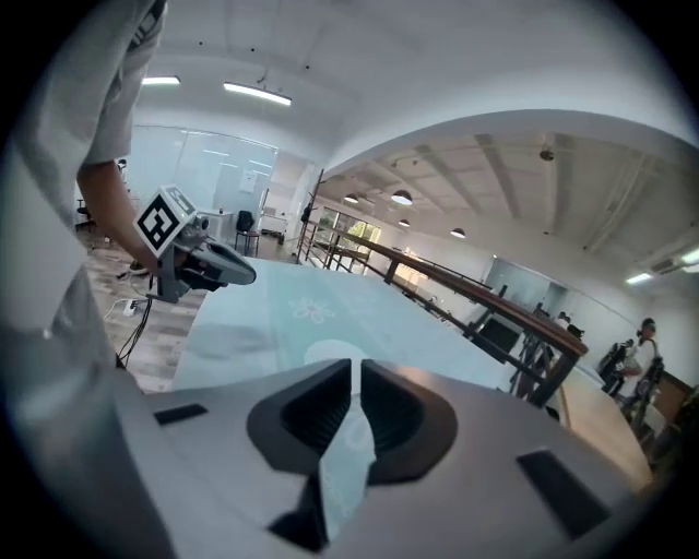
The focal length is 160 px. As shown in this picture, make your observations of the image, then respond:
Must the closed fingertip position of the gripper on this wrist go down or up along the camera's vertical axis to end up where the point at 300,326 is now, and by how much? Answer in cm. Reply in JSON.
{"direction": "down", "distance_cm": 8.9}

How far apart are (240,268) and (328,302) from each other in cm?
42.1

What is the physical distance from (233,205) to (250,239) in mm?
832

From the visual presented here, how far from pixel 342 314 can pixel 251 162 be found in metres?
3.997

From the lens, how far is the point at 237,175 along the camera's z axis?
8.906ft

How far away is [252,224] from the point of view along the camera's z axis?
3.107 m

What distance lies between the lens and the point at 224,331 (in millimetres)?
319

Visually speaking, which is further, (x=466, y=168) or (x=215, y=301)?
(x=466, y=168)

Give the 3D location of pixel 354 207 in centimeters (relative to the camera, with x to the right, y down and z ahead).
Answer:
(-2.8, -265.6, 611.8)

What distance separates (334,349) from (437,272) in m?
0.843

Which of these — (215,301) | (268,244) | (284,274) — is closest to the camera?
(215,301)

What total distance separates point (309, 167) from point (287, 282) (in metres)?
4.264

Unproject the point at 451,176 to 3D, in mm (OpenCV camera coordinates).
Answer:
(2780, -2897, 3946)

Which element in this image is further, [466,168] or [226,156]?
[466,168]

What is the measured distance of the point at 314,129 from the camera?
119.61 inches

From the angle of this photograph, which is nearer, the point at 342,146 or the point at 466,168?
the point at 342,146

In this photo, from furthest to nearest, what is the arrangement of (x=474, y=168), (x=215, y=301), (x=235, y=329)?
(x=474, y=168) > (x=215, y=301) > (x=235, y=329)

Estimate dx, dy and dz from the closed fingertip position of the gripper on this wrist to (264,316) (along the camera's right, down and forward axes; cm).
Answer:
(-24.9, 5.9, 32.3)

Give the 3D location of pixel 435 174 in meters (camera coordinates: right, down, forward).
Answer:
(2.312, -2.965, 4.061)

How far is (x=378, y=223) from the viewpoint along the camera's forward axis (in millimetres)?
6332

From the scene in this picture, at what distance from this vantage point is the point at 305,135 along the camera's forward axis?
3043 mm

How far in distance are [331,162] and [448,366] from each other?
3.906m

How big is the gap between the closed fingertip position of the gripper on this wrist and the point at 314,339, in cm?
34.3

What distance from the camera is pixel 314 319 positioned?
49.9cm

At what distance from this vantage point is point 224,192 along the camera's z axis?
270.8 cm

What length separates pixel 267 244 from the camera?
437.5 cm

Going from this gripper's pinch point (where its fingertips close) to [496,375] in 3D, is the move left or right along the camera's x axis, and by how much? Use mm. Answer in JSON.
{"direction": "right", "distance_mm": 531}
